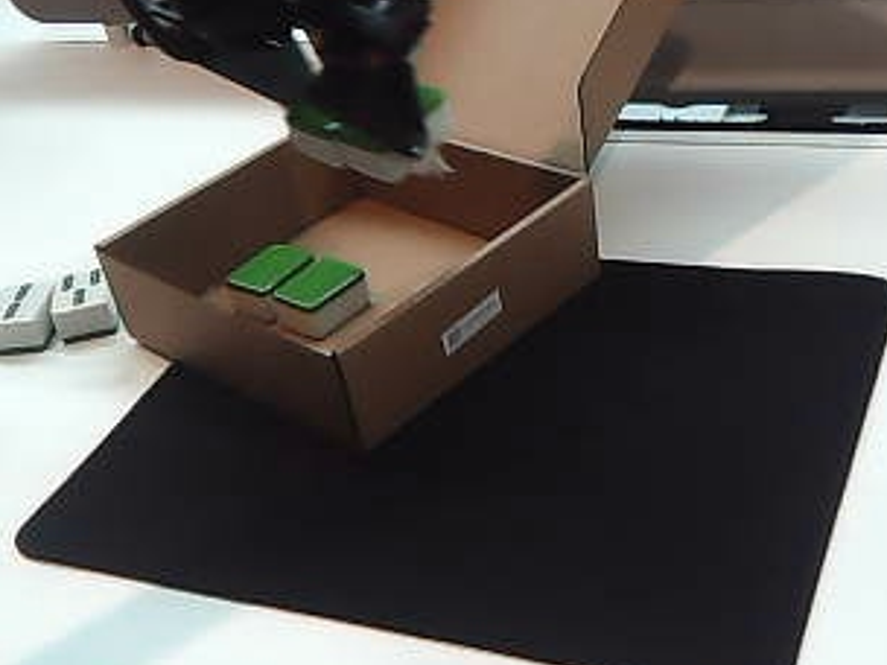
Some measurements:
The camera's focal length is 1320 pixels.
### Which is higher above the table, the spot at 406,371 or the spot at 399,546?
The spot at 406,371

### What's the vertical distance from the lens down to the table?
About 39.3cm

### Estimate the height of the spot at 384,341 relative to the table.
About 5.5cm

